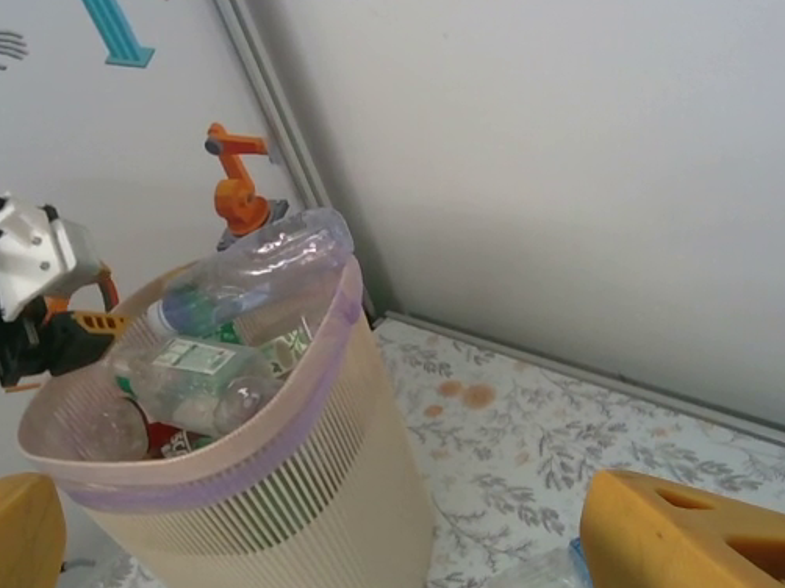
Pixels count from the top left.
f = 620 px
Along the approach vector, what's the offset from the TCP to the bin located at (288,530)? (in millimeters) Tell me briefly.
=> About 221 mm.
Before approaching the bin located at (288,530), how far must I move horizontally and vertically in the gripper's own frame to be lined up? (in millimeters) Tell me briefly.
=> It's 21 mm to the left and 257 mm down.
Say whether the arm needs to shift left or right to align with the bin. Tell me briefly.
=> Confirmed: left.
